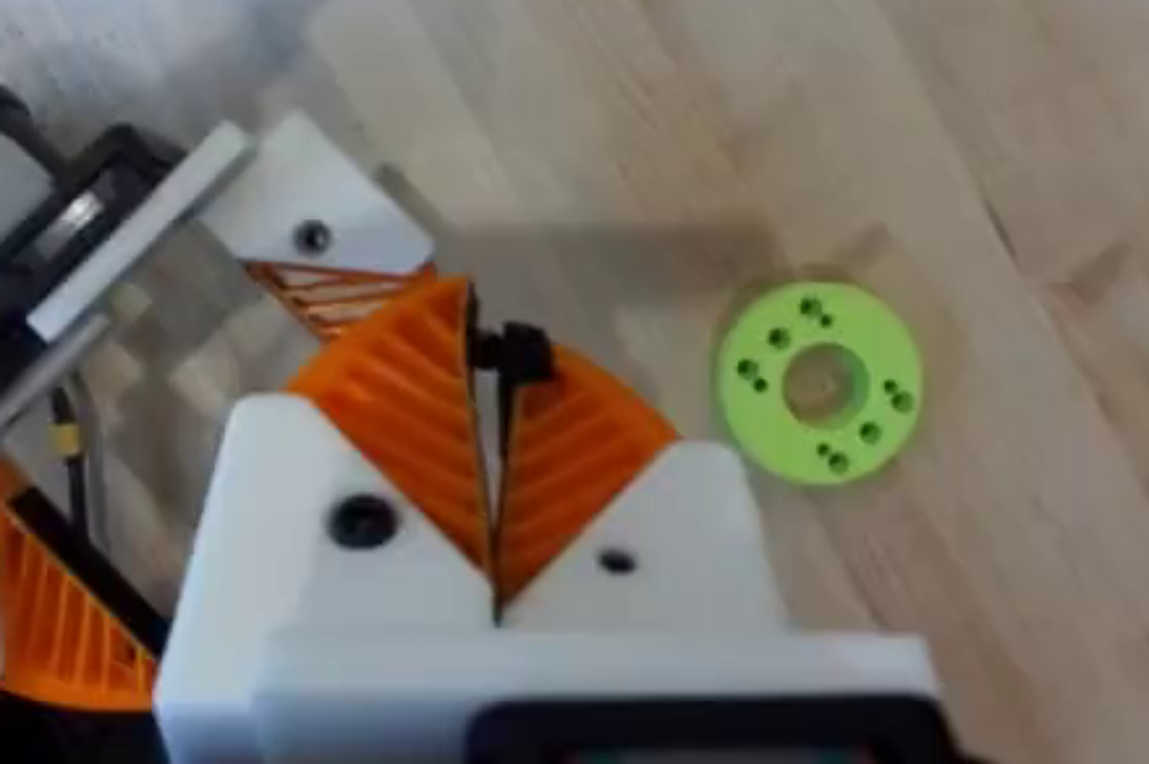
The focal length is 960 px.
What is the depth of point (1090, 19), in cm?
42.8
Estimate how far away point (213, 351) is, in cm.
43.8
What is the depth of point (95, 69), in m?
0.432
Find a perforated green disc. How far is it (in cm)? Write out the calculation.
Location: (817, 359)
Opposite edges: (718, 384), (919, 384)
Size in pixels = 919 − 718 = 201 px
True size ≈ 8.7 cm
Distance = focal length × true size / size in pixels = 960 × 8.7 / 201 = 41.6 cm
